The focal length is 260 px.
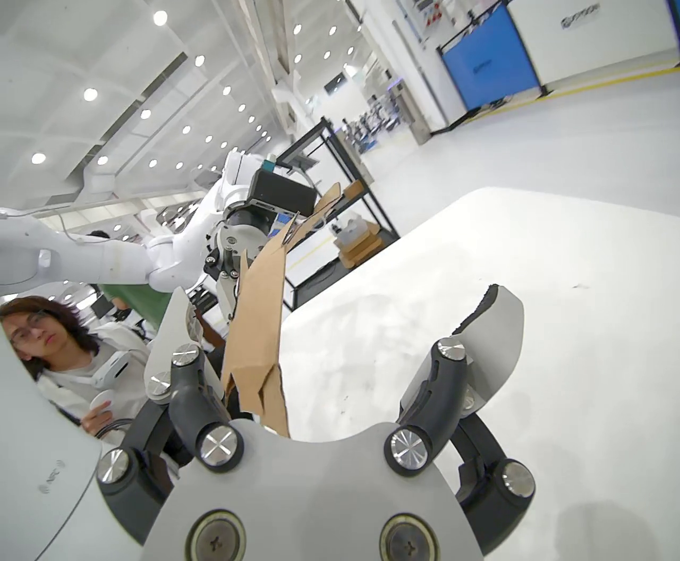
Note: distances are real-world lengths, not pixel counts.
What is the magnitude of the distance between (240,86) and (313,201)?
6056 millimetres

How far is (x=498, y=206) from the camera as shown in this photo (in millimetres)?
456

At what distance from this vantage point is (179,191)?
5.546 meters

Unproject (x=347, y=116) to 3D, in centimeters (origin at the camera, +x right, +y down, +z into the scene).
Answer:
(50.7, -326.9, 502.2)

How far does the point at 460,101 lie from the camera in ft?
12.039

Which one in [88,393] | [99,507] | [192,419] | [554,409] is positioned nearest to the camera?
[192,419]

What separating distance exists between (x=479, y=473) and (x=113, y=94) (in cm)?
503.5

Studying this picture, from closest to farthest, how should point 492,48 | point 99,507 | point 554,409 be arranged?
point 554,409 < point 99,507 < point 492,48

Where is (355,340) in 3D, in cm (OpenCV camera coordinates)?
(5.6, 11.0, 44.0)

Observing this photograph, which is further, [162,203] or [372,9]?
[162,203]

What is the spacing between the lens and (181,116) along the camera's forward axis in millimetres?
4466

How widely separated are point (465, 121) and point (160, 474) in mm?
5096

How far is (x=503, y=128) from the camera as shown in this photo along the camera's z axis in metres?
2.619

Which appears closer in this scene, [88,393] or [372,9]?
[88,393]

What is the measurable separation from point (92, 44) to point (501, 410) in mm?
4548

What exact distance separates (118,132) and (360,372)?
5.487 meters

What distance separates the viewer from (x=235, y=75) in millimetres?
4508

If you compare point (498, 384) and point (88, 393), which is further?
point (88, 393)

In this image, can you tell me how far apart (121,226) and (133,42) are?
3.219 meters

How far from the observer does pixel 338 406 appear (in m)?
0.352

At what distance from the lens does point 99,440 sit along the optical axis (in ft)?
1.147

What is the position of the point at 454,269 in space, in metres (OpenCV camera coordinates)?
(0.217, -0.013, 0.409)

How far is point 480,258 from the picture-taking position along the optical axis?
387 mm
